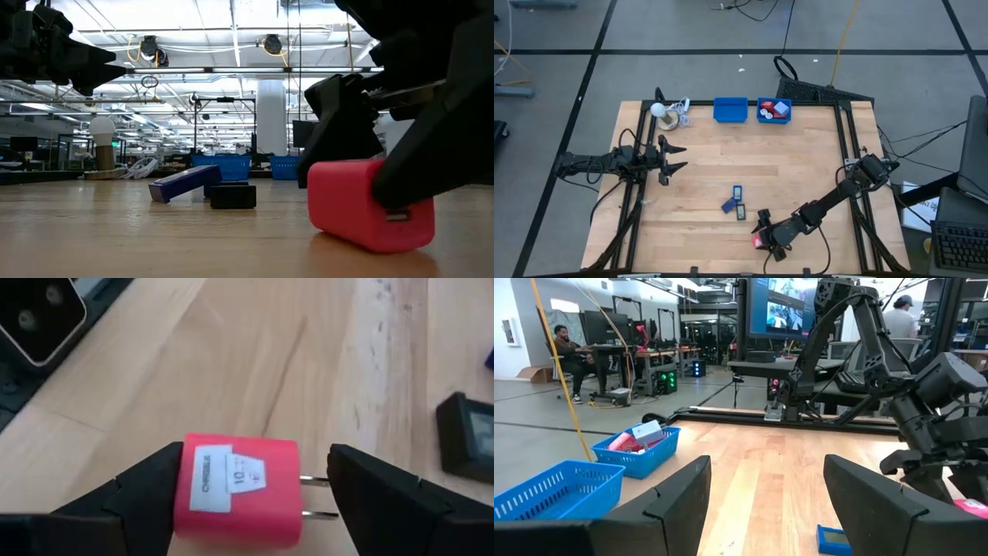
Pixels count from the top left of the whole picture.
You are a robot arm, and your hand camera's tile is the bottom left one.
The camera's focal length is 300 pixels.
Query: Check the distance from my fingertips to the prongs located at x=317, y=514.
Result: The gap is 1.2 in.
